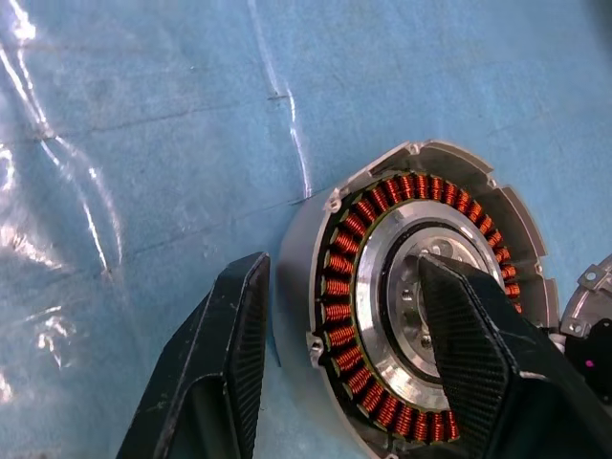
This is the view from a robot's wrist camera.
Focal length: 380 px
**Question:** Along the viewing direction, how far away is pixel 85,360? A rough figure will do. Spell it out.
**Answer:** Ninety-two millimetres.

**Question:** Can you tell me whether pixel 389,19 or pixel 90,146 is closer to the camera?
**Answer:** Pixel 90,146.

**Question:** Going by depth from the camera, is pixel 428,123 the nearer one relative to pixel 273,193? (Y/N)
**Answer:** N.

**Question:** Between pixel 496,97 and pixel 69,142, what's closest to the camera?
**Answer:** Pixel 69,142.

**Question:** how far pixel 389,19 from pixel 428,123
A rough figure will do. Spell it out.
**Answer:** Fifty-one millimetres.

